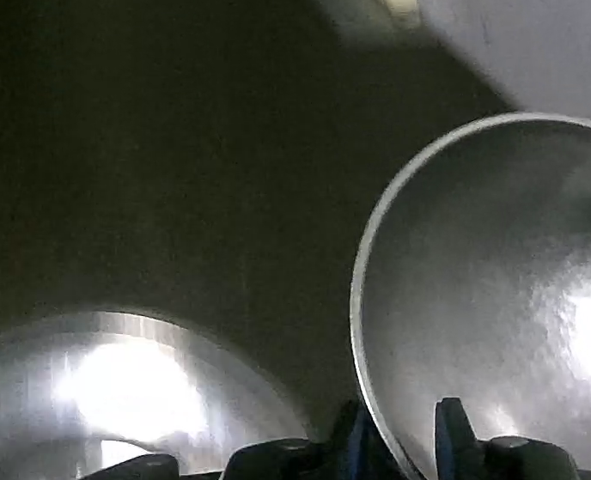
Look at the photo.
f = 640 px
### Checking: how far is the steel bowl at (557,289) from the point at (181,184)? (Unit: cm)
21.0

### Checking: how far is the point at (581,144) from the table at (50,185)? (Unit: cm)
26.1

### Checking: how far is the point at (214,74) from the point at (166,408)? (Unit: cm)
22.4

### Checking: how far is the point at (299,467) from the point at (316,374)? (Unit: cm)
17.6

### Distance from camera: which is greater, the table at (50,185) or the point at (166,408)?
table at (50,185)

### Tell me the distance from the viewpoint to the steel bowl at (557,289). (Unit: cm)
18.2

